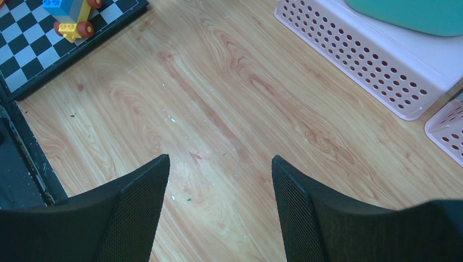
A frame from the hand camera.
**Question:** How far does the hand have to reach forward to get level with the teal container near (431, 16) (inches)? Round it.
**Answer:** 8 in

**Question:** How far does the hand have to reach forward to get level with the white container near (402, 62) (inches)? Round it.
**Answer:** 7 in

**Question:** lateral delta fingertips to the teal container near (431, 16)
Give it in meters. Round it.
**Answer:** 0.24 m right

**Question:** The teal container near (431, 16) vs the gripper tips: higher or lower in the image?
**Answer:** higher

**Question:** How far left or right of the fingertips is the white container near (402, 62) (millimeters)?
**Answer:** 223 mm right

